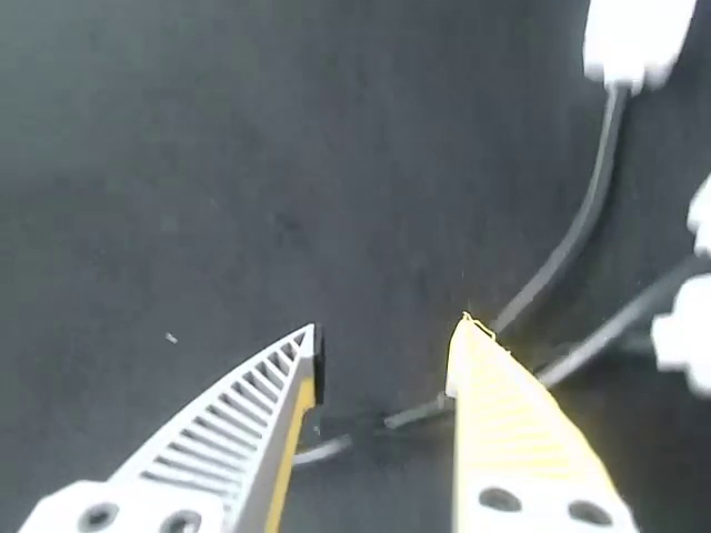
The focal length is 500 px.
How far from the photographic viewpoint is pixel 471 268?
17.9 cm

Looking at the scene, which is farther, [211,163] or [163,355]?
[211,163]

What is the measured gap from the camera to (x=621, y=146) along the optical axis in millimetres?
175

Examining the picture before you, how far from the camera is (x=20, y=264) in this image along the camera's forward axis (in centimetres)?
24.3

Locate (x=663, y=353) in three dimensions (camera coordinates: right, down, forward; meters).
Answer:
(0.091, 0.027, 0.144)

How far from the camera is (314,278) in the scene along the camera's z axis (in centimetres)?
19.6

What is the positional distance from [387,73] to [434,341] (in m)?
0.113

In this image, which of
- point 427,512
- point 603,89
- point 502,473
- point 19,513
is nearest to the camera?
point 502,473

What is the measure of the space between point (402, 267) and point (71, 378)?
148mm

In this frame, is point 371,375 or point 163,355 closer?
point 371,375

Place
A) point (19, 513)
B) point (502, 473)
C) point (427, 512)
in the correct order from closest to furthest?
point (502, 473), point (427, 512), point (19, 513)

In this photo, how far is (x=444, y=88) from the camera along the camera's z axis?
20.2 centimetres

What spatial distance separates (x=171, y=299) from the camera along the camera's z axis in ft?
0.698

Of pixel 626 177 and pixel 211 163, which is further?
pixel 211 163

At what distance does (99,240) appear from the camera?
0.765 feet

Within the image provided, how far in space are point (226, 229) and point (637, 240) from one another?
0.154 meters

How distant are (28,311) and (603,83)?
259 mm

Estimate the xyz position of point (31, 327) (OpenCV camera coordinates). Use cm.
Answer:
(-14.2, 3.0, 23.1)

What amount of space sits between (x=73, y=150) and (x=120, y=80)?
0.043 metres

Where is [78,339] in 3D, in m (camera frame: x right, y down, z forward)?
(-0.115, 0.034, 0.221)

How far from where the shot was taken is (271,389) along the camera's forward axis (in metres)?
0.103

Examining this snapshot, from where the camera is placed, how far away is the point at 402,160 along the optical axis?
0.199 m
